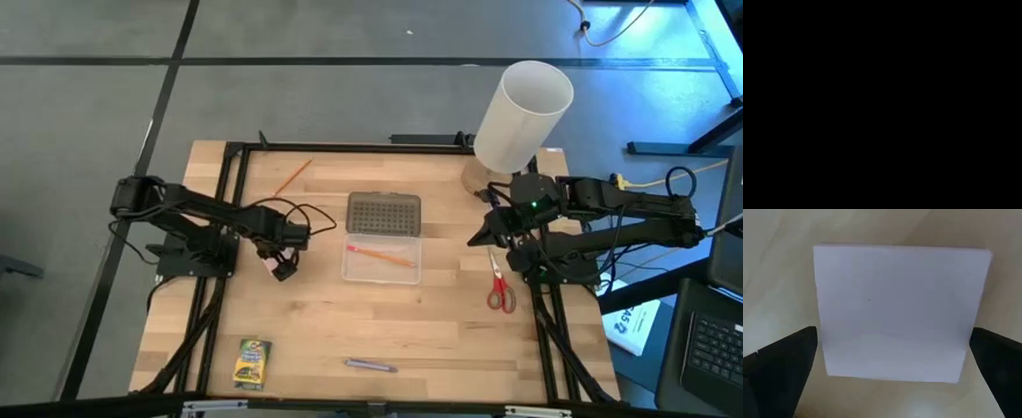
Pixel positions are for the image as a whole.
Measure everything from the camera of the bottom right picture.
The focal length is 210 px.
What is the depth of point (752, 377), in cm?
6.0
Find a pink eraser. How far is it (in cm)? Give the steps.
Pixel: (898, 311)
Endpoints: (819, 310), (975, 316)
Size in the image = sqrt((975 - 819)**2 + (316 - 310)**2) = 156 px
Real size ~ 7.6 cm
Depth = focal length * real size / size in the image = 210 * 7.6 / 156 = 10.2 cm
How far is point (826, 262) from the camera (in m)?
0.093
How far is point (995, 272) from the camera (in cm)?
10.0
